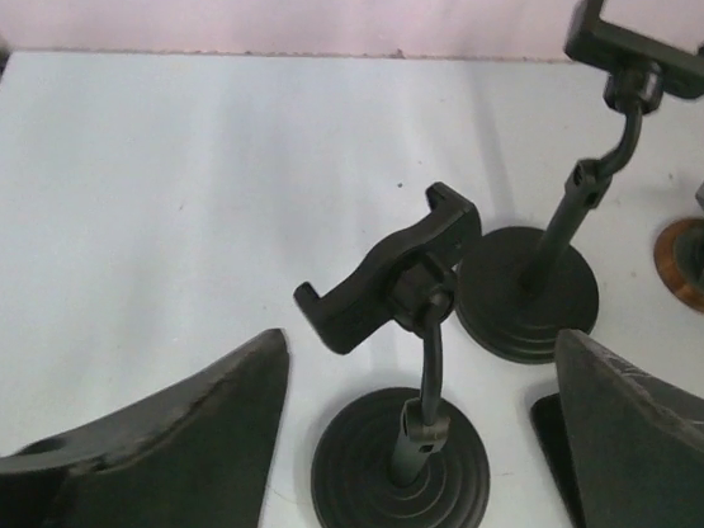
distance from camera to the spot at pixel (612, 118):
50 cm
the spot at pixel (685, 38) distance from viewpoint:
52 cm
the spot at pixel (452, 279) camera distance:
20 cm
sensor-to-spot at pixel (326, 315) distance:
21 cm
camera range to the spot at pixel (137, 118):
50 cm
